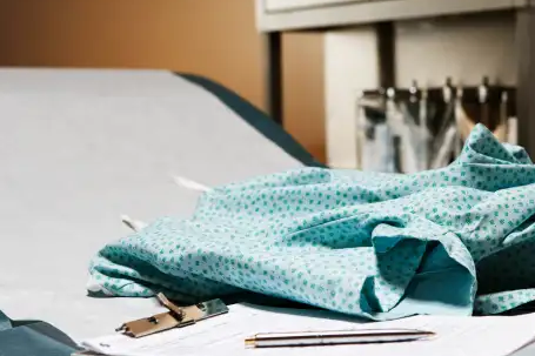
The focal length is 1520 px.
The metal clipboard clip at x=173, y=317 is how far from the camera?
A) 2.22 m
B) 4.13 m
C) 0.64 m
D) 1.19 m
D) 1.19 m
Please identify which of the spot at x=354, y=293 and the spot at x=258, y=202 is nearest the camera.
A) the spot at x=354, y=293
B) the spot at x=258, y=202
A) the spot at x=354, y=293
Give the depth of the silver pen relative to the camera.
A) 1.09 m
B) 2.13 m
A) 1.09 m
What's the depth to the spot at x=381, y=288?
A) 0.24 m
B) 0.41 m
C) 1.23 m
D) 0.71 m
C) 1.23 m
From the camera, how far is the spot at x=280, y=261?
A) 1.26 m
B) 0.82 m
A) 1.26 m
